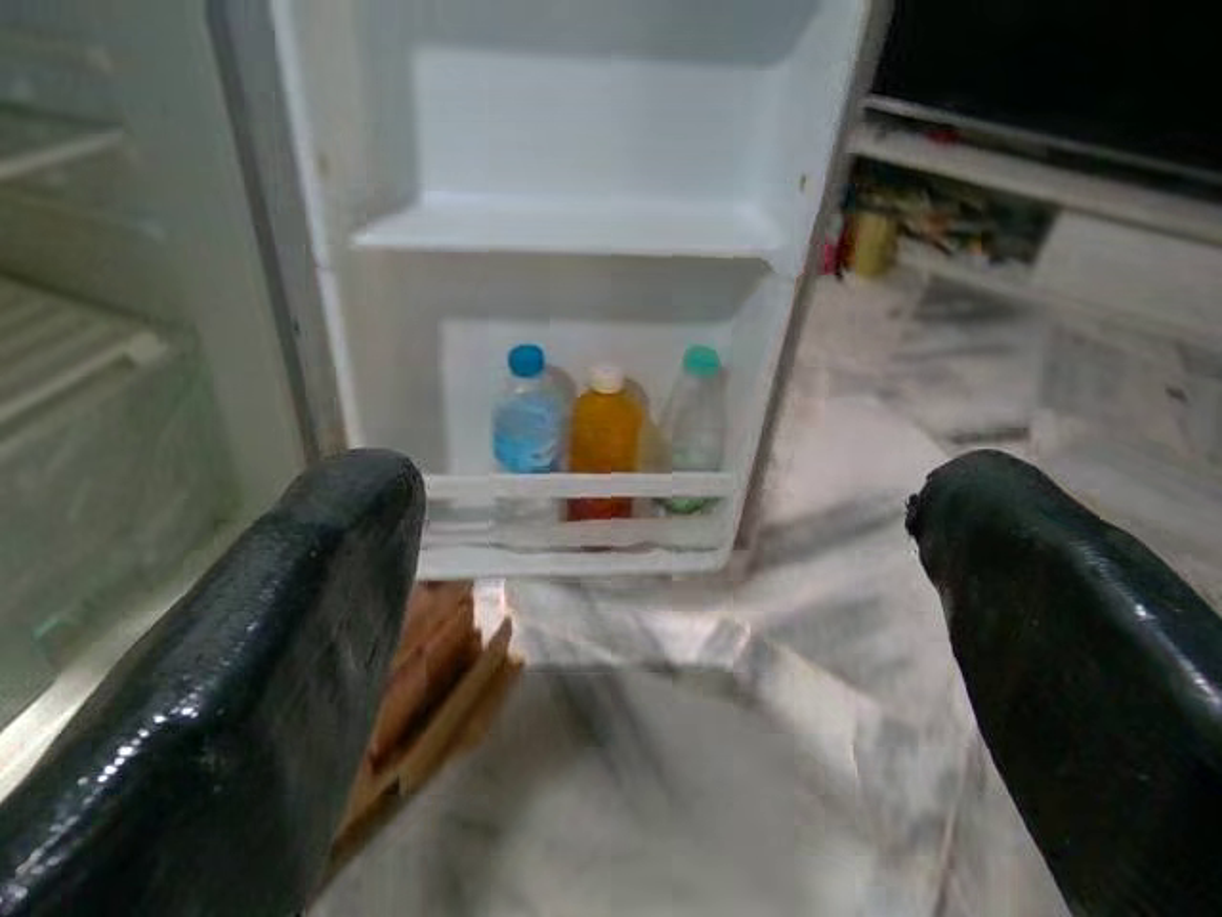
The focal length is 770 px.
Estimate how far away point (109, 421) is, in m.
0.585
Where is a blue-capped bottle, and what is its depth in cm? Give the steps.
Location: (526, 411)
Opposite edges: (530, 344), (530, 472)
Size in pixels = 472 - 344 = 128 px
Real size ≈ 11.4 cm
Depth = focal length * real size / size in pixels = 770 * 11.4 / 128 = 68.6 cm
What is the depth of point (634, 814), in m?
0.848
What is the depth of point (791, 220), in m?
0.567
